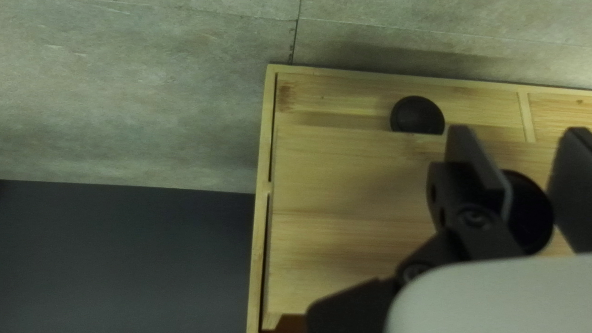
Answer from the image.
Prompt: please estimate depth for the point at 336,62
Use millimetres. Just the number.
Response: 298

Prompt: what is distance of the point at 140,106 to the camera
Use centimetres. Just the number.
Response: 36.5

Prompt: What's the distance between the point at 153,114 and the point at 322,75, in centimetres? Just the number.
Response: 15.1

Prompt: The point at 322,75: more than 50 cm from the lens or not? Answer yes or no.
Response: No.

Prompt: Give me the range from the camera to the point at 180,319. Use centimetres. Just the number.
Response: 52.1

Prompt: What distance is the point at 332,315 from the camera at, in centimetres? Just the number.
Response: 10.0

